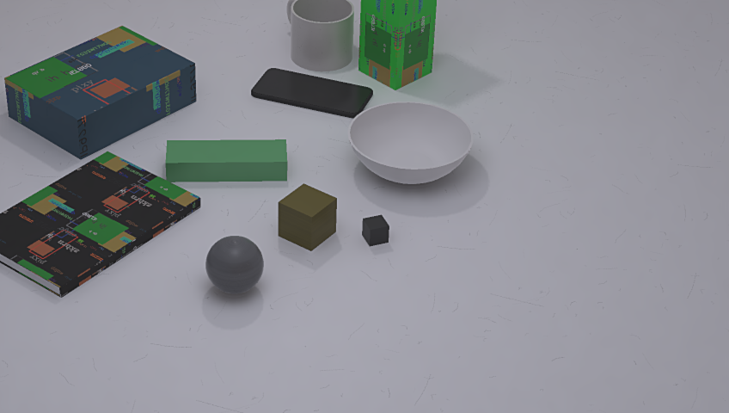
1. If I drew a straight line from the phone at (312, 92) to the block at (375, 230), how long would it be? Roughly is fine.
approximately 1 foot
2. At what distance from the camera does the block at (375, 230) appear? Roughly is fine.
approximately 6 feet
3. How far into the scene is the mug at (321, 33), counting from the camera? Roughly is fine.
approximately 7 feet
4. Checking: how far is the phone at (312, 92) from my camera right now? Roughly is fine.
approximately 7 feet
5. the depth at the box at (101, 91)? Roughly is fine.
approximately 7 feet
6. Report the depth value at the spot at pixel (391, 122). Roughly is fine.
approximately 7 feet
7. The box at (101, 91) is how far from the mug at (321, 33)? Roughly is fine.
approximately 1 foot
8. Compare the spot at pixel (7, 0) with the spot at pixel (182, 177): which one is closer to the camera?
the spot at pixel (182, 177)
